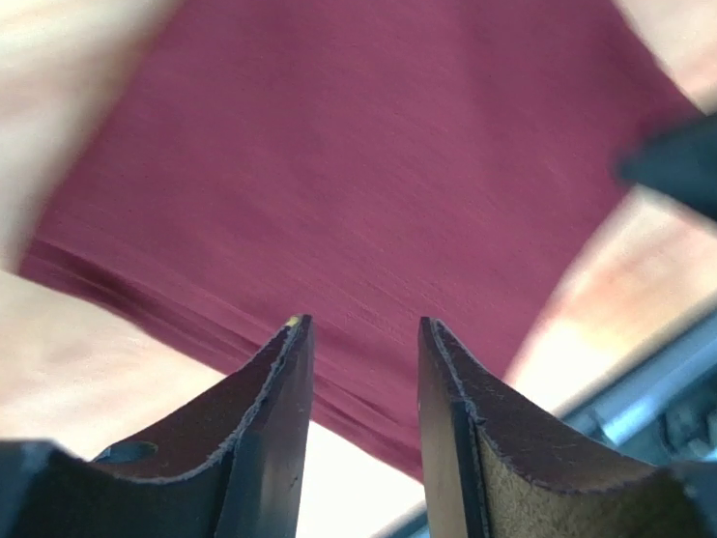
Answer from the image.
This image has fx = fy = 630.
<question>How much farther forward along the approach axis is the cloth at (400, 85) than the fingertips?</question>
<answer>15.3 cm</answer>
<question>lateral offset of the cloth at (400, 85) from the end effector's fingertips.</question>
<answer>right by 1.4 cm</answer>
